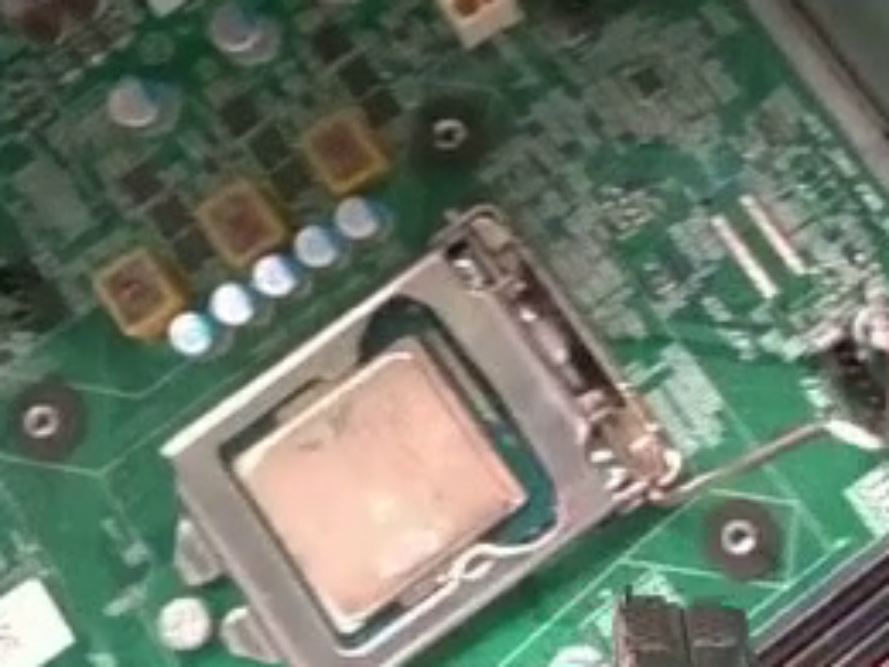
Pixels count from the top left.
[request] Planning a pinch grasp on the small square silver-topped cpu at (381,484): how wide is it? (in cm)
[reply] My estimate is 3.3 cm.
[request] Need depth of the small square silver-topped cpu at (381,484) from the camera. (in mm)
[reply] 194 mm or so.
